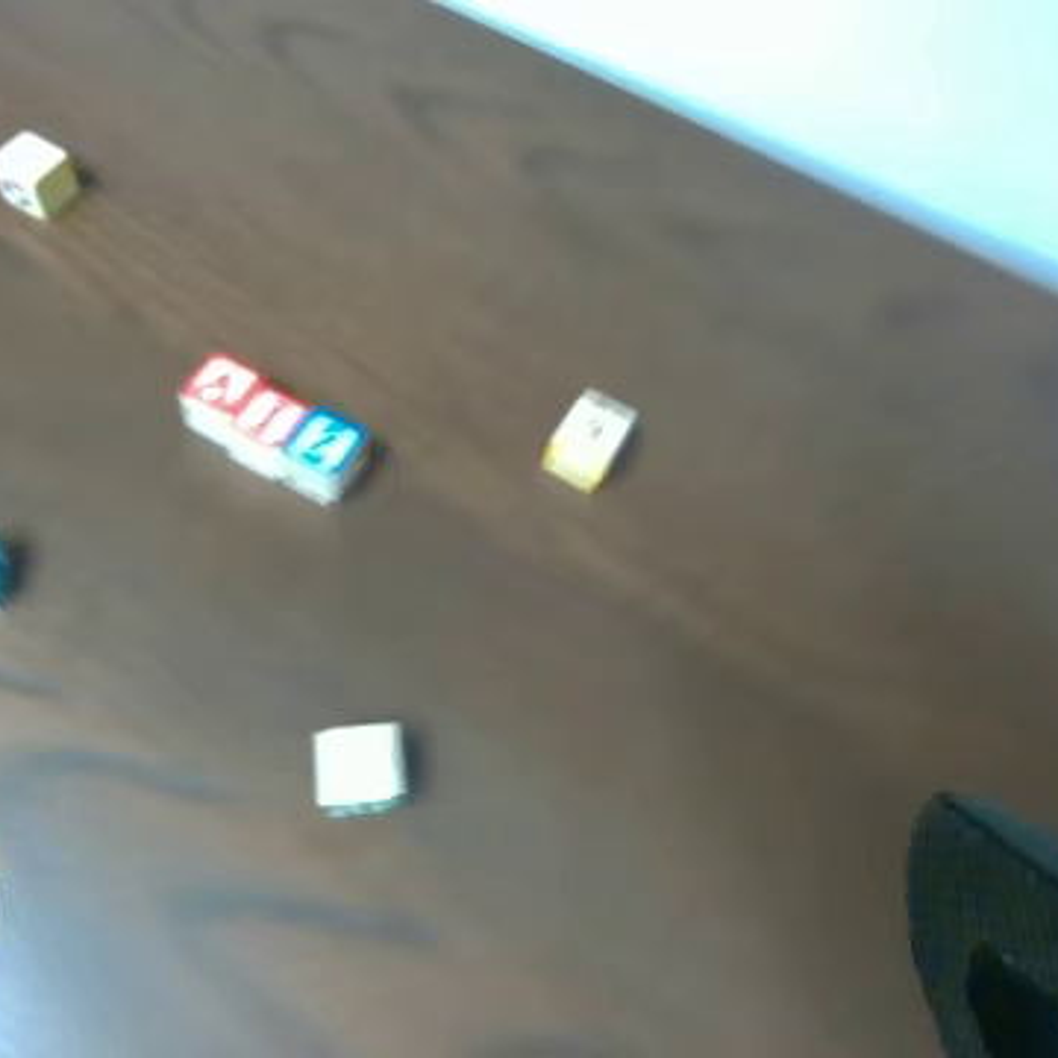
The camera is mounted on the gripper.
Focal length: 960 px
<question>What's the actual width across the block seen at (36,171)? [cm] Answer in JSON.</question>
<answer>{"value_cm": 4.5}</answer>
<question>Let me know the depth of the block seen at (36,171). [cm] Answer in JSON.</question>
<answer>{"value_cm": 53.0}</answer>
